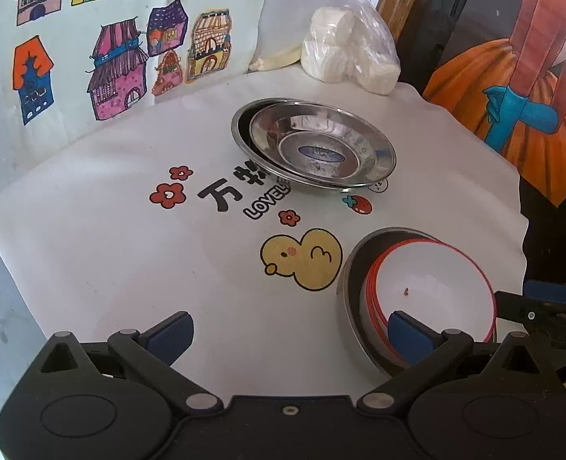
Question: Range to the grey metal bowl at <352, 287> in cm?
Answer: 16.7 centimetres

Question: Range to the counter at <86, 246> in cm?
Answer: 19.3 centimetres

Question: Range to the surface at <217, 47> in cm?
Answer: 35.9 centimetres

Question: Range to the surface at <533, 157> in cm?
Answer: 67.0 centimetres

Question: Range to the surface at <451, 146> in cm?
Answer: 46.7 centimetres

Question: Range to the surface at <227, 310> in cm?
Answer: 19.3 centimetres

